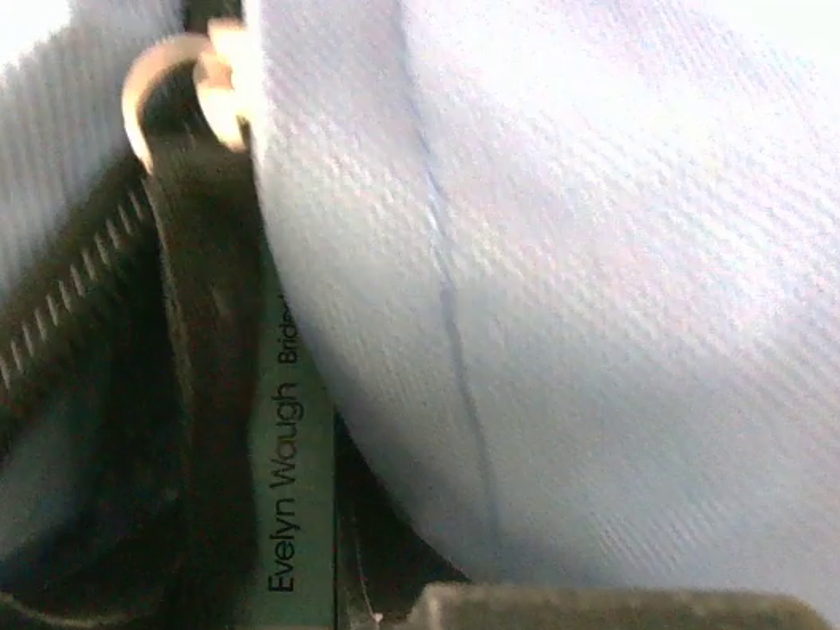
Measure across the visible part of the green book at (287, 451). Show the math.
True size ≈ 1.3 cm
Edges: (251, 451), (333, 451)
Size in the image = 333 − 251 = 82 px
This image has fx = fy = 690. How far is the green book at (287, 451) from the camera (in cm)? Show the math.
Distance = focal length × true size ÷ size in the image = 690 × 1.3 ÷ 82 = 10.9 cm
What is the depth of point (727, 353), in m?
0.083
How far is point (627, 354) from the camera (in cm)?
8.3
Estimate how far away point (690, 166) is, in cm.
8.3
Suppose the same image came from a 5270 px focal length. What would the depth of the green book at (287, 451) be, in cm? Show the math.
Distance = focal length × true size ÷ size in the image = 5270 × 1.3 ÷ 82 = 83.5 cm
